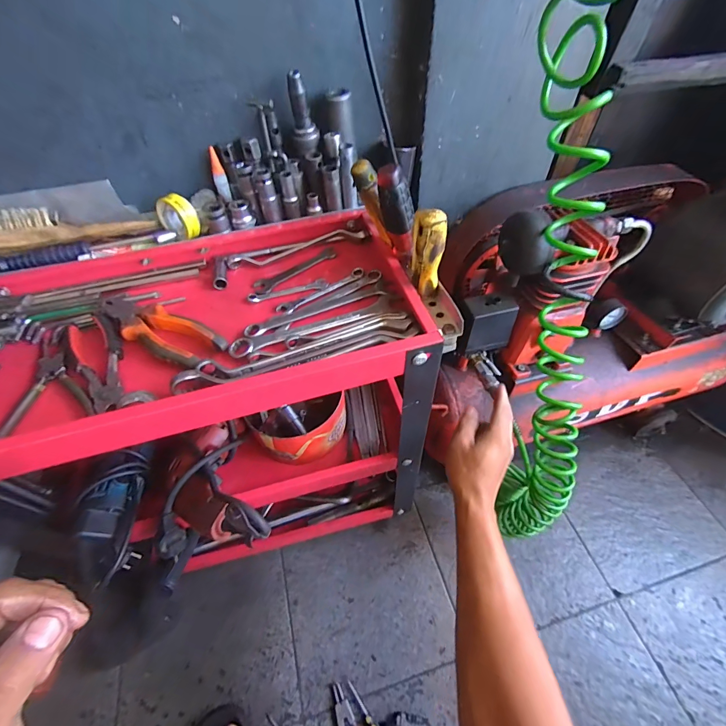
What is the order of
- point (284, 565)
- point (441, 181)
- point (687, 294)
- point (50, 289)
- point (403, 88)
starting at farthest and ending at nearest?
point (284, 565) → point (687, 294) → point (441, 181) → point (403, 88) → point (50, 289)

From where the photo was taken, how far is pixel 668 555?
701 millimetres

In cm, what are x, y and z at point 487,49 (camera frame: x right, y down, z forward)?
(15.0, -37.7, 42.9)

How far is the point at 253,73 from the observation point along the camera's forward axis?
0.42m

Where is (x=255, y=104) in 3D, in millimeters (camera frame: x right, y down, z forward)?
(-122, -291, 403)

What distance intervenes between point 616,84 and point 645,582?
32.83 inches

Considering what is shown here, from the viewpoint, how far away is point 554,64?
1.166ft

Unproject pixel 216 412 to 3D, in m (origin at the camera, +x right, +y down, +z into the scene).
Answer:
(-0.132, 0.044, 0.321)

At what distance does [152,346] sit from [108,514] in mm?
216

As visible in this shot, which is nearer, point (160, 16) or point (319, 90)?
point (160, 16)

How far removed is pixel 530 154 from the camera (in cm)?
53.9

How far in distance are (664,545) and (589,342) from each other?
437 mm

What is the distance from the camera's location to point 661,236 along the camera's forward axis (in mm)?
635

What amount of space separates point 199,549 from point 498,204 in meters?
0.79

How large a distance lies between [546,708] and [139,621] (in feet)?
2.20

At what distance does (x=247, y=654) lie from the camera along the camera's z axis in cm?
62.6

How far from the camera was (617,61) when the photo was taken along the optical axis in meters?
0.47

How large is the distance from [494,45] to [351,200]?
243 millimetres

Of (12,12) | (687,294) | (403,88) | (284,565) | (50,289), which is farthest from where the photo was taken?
(284,565)

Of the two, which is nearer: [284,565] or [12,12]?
[12,12]

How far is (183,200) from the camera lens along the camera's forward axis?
441 mm

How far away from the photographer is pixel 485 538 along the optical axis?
381 millimetres

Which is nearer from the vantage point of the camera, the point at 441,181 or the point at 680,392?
the point at 441,181
